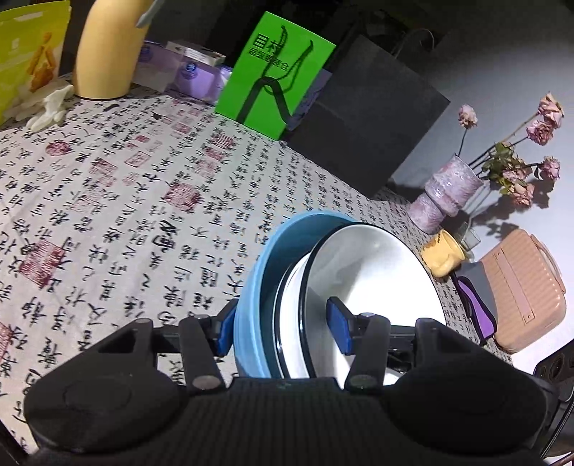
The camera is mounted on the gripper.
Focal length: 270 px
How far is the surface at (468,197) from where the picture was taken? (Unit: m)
0.651 m
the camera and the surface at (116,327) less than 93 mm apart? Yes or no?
No
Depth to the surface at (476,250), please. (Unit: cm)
86.8 cm
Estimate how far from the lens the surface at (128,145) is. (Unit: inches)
13.9 in
